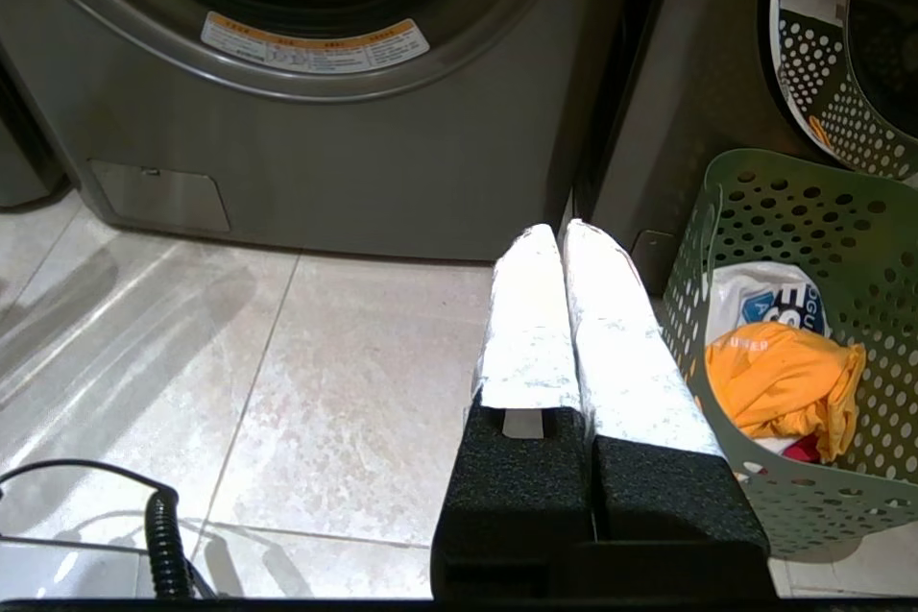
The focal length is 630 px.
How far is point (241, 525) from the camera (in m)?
0.68
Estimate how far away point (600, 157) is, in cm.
80.7
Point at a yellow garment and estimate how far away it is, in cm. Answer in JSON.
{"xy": [782, 373], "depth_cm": 71.2}
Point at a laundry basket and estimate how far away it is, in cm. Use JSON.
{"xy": [795, 211], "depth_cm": 75.4}
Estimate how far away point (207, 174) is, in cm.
79.2
